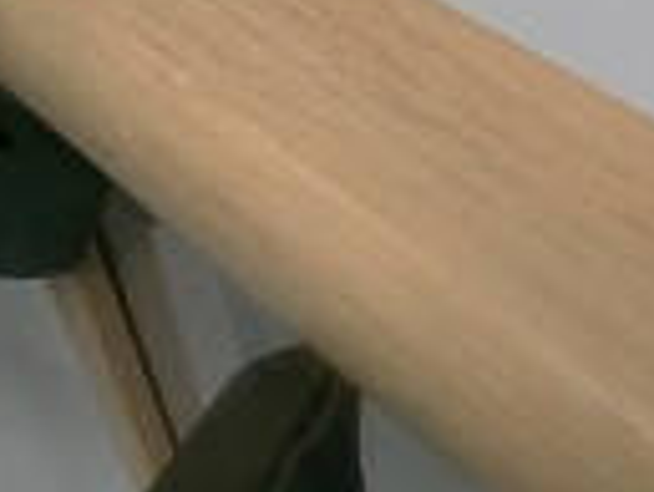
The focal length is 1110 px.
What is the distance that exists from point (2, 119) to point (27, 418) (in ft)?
0.390

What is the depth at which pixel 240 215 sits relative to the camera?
86 mm

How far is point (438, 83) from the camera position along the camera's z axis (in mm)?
91

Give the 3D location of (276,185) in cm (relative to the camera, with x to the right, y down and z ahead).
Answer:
(-0.3, -0.4, 8.5)

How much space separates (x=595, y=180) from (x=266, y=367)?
0.029 metres

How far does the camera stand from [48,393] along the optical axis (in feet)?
0.792

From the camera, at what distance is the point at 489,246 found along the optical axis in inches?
3.00

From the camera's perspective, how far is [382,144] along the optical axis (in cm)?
8.6

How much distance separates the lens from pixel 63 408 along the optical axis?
9.35 inches

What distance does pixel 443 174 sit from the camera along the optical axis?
83 millimetres

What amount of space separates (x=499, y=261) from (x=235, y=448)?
0.022 m

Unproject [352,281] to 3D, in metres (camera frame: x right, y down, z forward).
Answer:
(0.002, 0.003, 0.078)

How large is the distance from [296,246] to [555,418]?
2.5 cm

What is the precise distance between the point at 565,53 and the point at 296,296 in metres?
0.232

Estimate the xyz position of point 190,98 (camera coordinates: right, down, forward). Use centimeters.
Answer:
(-1.0, -1.1, 9.2)

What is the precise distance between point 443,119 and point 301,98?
0.038 feet

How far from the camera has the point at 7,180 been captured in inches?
5.17

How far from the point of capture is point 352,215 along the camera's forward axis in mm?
81
